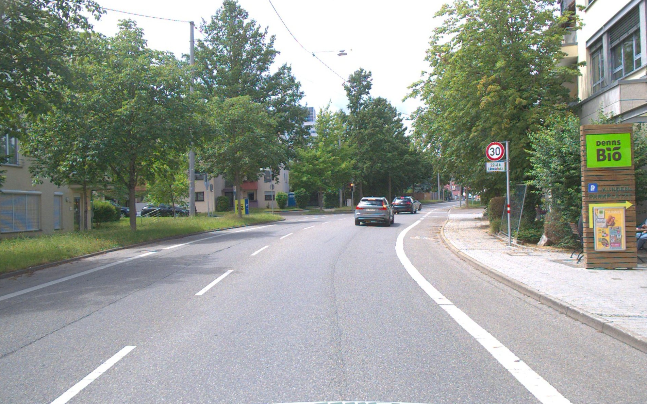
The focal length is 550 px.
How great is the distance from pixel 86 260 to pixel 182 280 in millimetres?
6085

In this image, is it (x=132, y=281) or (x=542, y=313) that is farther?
(x=132, y=281)

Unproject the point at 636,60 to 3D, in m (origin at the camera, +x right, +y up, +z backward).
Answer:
(9.73, 4.20, -16.99)

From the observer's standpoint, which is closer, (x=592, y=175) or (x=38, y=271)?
(x=592, y=175)

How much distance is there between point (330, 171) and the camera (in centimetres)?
6223

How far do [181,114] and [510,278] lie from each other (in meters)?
17.0

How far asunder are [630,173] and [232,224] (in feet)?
74.8

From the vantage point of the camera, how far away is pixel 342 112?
7603 cm

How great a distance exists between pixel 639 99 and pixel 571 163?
3070mm

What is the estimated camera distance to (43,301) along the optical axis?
8.81 m

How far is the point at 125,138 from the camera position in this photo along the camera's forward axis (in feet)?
80.9

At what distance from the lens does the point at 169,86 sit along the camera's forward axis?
2272 cm

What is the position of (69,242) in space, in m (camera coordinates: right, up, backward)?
(-8.02, -1.23, -17.41)

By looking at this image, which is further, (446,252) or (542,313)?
(446,252)

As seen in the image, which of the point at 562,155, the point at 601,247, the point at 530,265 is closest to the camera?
the point at 601,247

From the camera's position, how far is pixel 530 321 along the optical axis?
7162 mm

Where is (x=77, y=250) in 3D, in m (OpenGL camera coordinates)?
(-7.18, -1.35, -16.12)

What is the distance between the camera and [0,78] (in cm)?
1216

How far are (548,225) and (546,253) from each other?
1.45 m

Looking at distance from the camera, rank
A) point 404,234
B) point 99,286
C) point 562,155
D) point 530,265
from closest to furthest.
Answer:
point 99,286 → point 530,265 → point 562,155 → point 404,234

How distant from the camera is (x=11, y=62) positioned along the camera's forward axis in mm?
12453

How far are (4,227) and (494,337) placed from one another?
27871 millimetres

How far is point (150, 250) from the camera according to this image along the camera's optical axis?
703 inches
